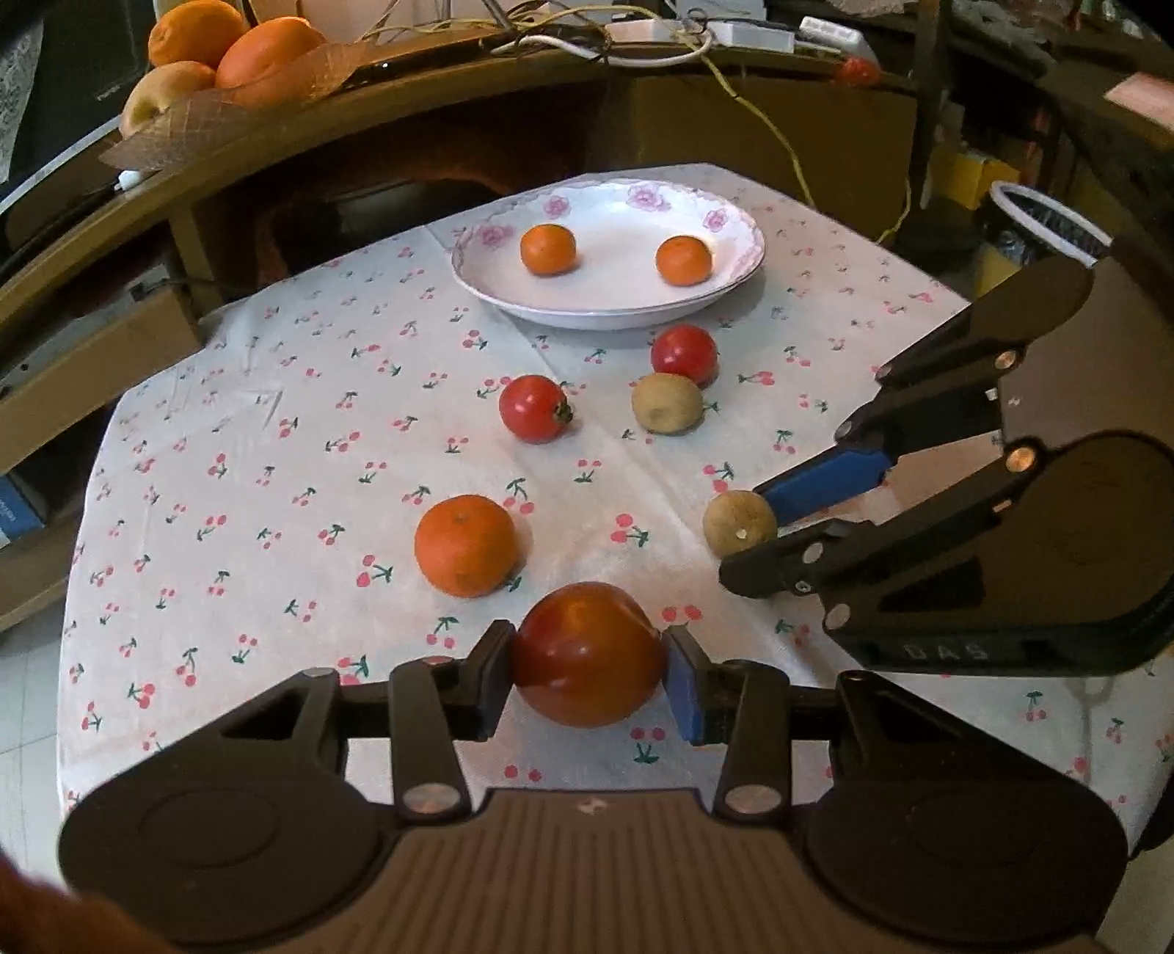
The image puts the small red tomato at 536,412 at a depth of 0.223 meters.
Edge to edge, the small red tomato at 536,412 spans 0.030 meters.
